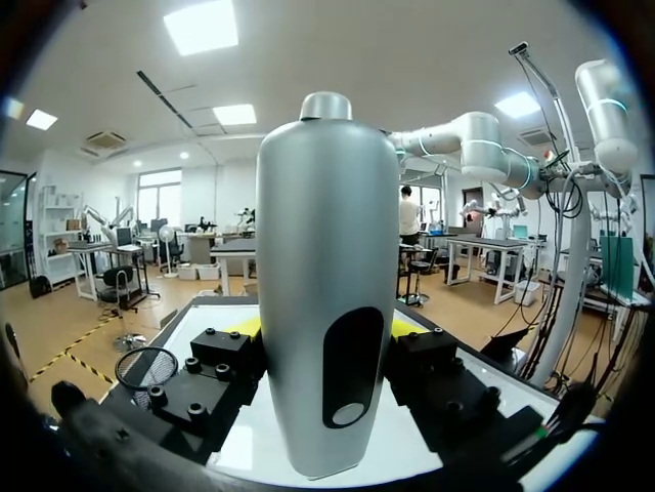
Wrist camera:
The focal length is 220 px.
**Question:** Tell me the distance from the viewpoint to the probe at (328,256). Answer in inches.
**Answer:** The probe at (328,256) sits about 2.7 inches away.

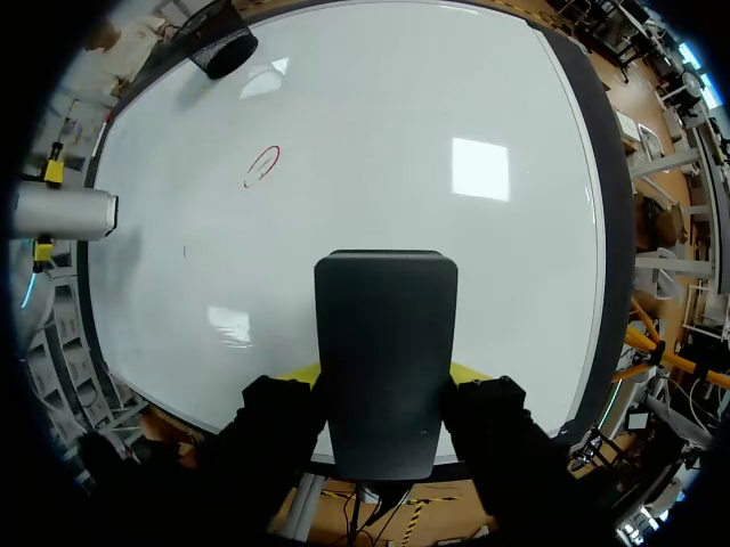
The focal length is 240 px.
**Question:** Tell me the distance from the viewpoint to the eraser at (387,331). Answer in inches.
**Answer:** The eraser at (387,331) sits about 3.2 inches away.

